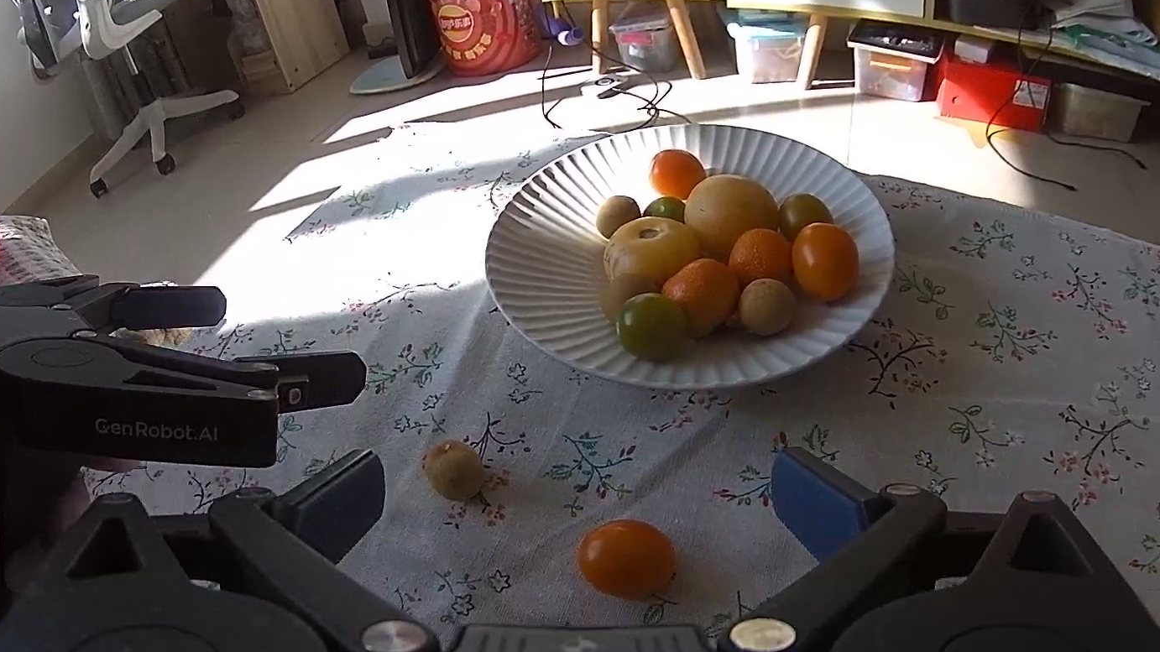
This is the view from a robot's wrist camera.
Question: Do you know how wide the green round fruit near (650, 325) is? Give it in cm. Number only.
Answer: 2.9

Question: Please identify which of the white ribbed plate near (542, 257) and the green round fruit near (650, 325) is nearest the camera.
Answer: green round fruit

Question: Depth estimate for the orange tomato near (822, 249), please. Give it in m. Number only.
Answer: 0.265

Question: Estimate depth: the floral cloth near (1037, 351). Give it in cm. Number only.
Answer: 25.7

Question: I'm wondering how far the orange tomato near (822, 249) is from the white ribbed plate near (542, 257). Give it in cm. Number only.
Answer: 14.4

